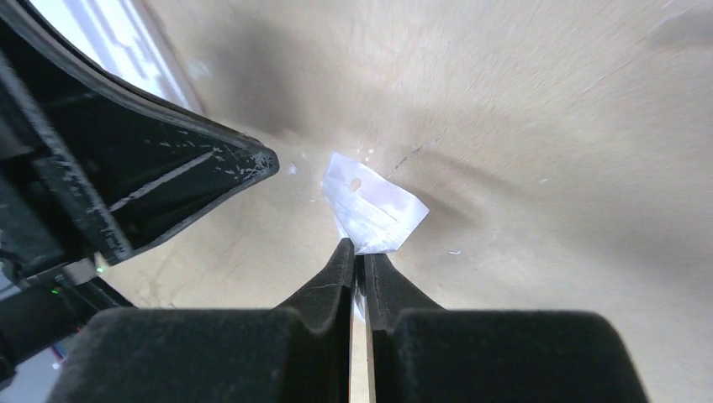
Does the point at (199, 70) fall at a range of less than 50 cm from the camera? Write 1 for yes and 0 for no.
1
the depth at the point at (275, 129) in cm?
about 22.1 cm
Depth comparison between the point at (583, 226) and the point at (372, 286): which is farther?
the point at (583, 226)
Between the point at (144, 79) and the point at (531, 146), which is nearer the lens?
the point at (531, 146)
Distance of the point at (144, 79) relative to the point at (583, 226) in cm?
about 26.4 cm
What distance is there between the point at (531, 146) and the point at (199, 70) in cm?
about 19.9 cm
If you measured straight from the point at (372, 286) to the point at (368, 132) with a ruler, what would you get in cm?
about 12.1 cm
What's the camera depth reading for the point at (368, 132) in cm?
about 19.8 cm
